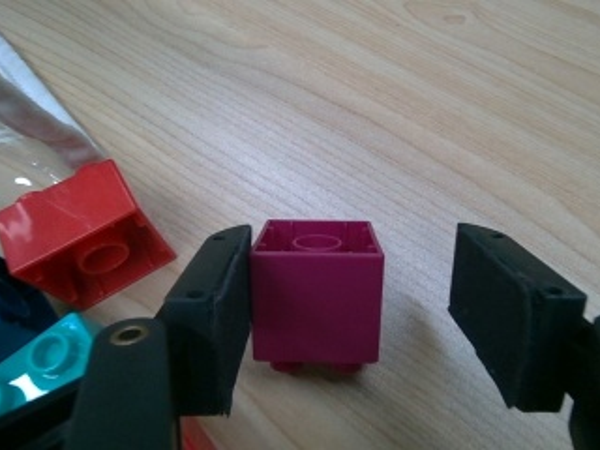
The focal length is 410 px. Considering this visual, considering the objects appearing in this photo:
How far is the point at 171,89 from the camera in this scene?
161mm

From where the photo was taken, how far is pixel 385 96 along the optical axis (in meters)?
0.15

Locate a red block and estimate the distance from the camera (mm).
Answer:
(75, 233), 100 mm

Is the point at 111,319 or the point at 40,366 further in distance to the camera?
the point at 111,319

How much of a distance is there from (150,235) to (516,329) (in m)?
0.09

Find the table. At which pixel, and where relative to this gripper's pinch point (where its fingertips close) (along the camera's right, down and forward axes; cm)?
(522, 113), offset (6.9, -4.8, 3.6)

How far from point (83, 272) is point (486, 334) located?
10.0 cm

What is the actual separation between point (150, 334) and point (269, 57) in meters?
0.13

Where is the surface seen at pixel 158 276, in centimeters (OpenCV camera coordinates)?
(-4.3, 1.6, 12.6)

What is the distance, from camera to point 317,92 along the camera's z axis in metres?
0.16

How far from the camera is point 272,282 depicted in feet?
0.27

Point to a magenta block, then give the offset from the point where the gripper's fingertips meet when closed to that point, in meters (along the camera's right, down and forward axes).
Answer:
(317, 289), offset (-0.010, 0.006, -0.030)

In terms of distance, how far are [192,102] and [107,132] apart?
33 mm

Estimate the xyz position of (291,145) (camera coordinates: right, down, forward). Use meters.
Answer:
(-0.003, -0.029, 0.146)

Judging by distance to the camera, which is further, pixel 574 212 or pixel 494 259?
pixel 574 212

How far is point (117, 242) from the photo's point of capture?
10.8cm

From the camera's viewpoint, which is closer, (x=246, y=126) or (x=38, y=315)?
(x=38, y=315)

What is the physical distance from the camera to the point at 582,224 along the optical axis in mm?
127

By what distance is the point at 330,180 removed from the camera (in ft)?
0.46

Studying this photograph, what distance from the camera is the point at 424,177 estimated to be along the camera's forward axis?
138 millimetres

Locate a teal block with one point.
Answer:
(34,360)
